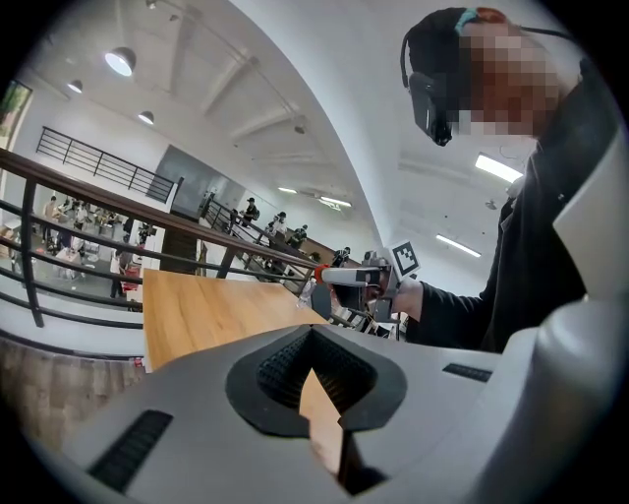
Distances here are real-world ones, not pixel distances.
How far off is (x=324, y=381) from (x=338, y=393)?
0.052 ft

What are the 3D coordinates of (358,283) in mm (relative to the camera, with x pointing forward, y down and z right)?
(243, 47, 75)

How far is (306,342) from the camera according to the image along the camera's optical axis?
0.306 feet

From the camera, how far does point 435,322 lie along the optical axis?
248 mm

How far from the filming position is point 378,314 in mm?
258

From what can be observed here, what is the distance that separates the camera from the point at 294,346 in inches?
3.19

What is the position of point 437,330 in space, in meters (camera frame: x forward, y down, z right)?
(0.245, 0.162, 0.267)

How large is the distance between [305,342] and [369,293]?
21.7 centimetres

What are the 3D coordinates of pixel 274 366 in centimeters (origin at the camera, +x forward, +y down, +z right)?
(6.5, 5.8, -2.0)

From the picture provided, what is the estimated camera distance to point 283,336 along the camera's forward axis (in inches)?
3.35

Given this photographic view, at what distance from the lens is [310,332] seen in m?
0.096

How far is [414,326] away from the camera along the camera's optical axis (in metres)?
0.279

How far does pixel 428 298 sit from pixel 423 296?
0.042 ft

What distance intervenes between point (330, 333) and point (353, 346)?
0.020 metres

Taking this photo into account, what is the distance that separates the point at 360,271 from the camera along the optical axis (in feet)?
0.801

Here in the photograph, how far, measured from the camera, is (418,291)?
26.0 centimetres

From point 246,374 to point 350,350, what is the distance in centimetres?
5.1

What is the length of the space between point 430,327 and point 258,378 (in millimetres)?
355
